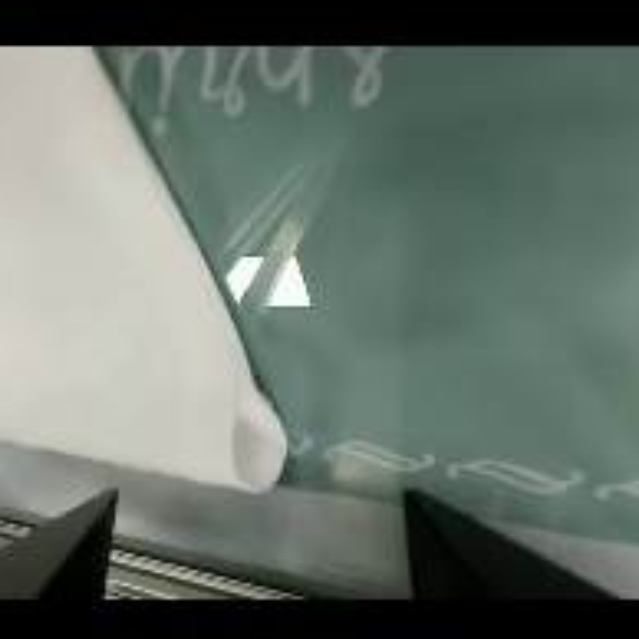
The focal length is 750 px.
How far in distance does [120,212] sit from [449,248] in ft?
0.278

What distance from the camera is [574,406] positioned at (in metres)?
0.184

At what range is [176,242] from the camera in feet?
0.636

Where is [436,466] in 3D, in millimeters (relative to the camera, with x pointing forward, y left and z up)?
(217, -33, -42)

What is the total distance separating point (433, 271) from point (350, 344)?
0.034m

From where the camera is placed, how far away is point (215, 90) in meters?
0.163

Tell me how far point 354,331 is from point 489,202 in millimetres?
51

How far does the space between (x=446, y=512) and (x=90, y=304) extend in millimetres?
119

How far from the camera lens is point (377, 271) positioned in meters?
0.178

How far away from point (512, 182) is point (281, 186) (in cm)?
5.0

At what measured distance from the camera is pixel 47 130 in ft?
0.606

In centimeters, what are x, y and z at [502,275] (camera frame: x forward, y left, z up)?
(16.7, -3.9, 0.9)

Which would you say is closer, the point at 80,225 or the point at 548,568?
the point at 548,568

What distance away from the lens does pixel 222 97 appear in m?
0.163

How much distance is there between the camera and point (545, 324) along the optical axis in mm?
172

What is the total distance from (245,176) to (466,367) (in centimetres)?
7.0

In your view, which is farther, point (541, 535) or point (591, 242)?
point (541, 535)

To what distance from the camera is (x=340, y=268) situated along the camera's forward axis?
18.1 centimetres

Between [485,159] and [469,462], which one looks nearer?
[485,159]

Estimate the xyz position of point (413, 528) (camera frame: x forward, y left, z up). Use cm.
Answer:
(18.7, -2.3, -5.2)

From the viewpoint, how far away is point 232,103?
0.536 ft
